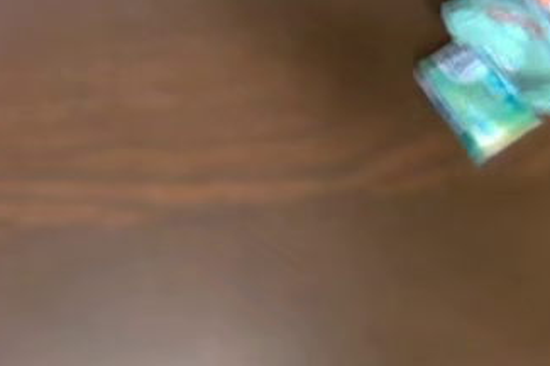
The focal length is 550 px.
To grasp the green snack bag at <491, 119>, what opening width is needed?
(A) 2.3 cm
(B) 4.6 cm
(B) 4.6 cm
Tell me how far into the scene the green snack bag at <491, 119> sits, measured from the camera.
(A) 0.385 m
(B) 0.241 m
(A) 0.385 m
